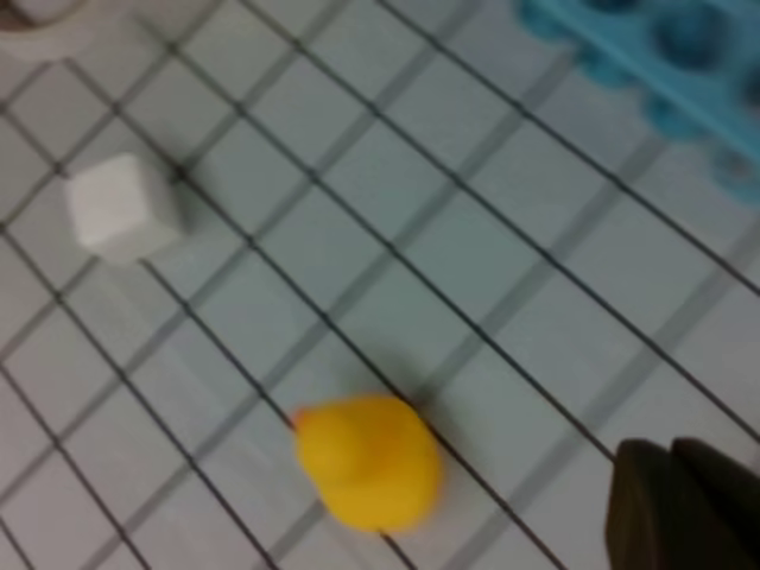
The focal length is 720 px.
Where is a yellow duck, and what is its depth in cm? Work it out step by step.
Position in the image: (368, 454)
Endpoints: (356, 397), (383, 530)
Size in the image = √((383 - 356)² + (530 - 397)²) = 136 px
Real size ≈ 4.9 cm
Distance = focal length · real size / size in the image = 720 · 4.9 / 136 = 25.9 cm
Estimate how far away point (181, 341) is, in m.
0.310
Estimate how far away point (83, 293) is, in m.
0.324
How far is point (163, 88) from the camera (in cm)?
34.0
